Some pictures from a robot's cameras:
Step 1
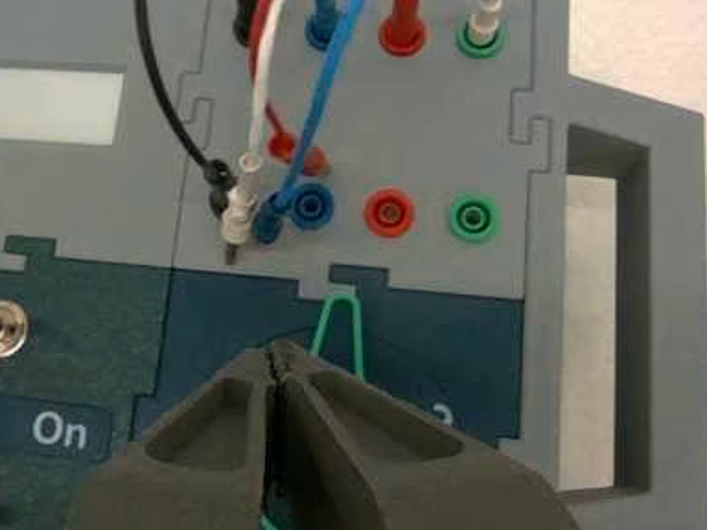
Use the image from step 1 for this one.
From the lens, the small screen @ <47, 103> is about 23.9 cm away.
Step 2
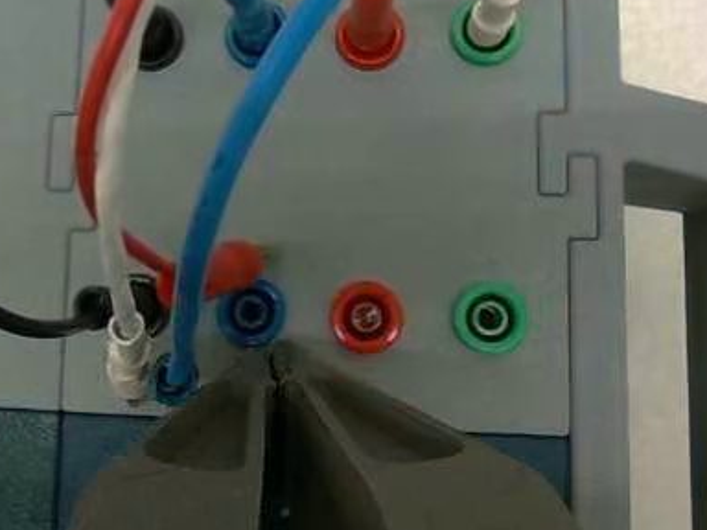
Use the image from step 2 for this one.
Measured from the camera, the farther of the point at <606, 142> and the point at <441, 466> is the point at <606, 142>.
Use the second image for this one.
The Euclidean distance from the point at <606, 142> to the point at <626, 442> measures 5.7 cm.
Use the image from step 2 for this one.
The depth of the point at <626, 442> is 15.7 cm.
